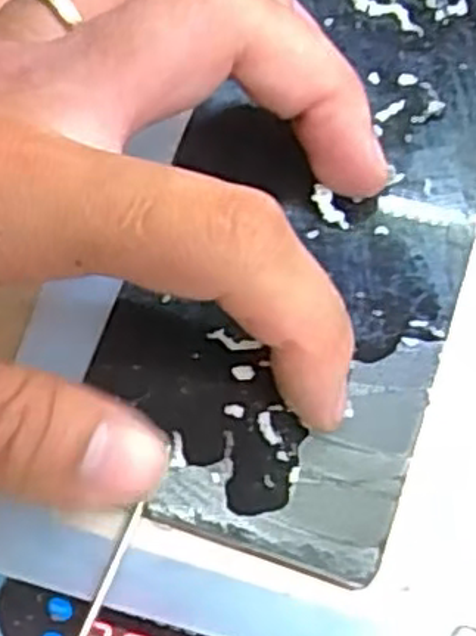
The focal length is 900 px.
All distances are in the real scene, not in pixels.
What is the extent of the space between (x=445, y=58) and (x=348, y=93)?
1.53 inches

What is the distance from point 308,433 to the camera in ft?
0.604

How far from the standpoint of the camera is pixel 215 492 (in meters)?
0.182

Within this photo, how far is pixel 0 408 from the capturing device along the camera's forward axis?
0.537 feet

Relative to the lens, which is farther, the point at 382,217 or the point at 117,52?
the point at 382,217

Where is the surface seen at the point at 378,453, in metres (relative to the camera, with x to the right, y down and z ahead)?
(0.028, 0.027, 0.183)

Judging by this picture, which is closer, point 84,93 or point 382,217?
point 84,93

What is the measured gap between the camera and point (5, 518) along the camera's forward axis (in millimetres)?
184

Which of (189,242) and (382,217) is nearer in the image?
(189,242)

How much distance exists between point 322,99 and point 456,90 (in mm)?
42

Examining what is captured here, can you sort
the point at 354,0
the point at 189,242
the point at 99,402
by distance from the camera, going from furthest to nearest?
the point at 354,0 → the point at 99,402 → the point at 189,242

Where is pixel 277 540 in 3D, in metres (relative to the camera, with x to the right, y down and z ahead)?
(0.008, 0.044, 0.179)

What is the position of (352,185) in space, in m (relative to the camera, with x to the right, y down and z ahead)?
(0.024, -0.028, 0.190)

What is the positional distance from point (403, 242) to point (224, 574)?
7.9 cm

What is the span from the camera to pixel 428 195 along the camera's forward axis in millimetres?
198

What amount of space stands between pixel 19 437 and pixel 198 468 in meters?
0.037

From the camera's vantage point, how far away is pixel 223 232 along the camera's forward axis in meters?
0.153

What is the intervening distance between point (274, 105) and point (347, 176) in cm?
2.1

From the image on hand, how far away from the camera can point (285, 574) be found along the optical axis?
17.9 centimetres

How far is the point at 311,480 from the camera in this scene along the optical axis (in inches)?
7.16

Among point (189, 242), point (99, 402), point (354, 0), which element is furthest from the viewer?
point (354, 0)

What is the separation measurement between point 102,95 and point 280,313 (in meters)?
0.055

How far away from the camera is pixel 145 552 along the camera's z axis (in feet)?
0.594
